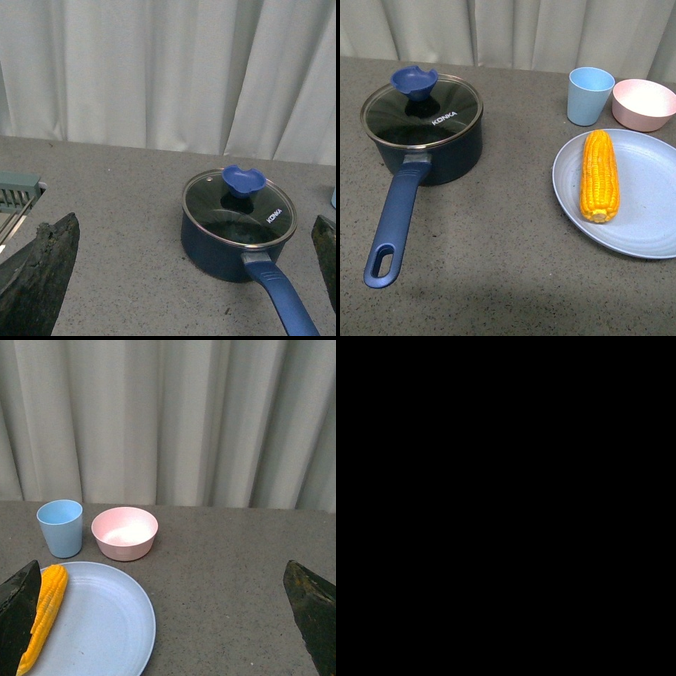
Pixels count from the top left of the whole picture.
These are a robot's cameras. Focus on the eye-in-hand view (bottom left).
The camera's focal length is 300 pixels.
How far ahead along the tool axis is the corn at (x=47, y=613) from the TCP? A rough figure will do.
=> 0.18m.
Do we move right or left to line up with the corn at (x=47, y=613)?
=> Left.
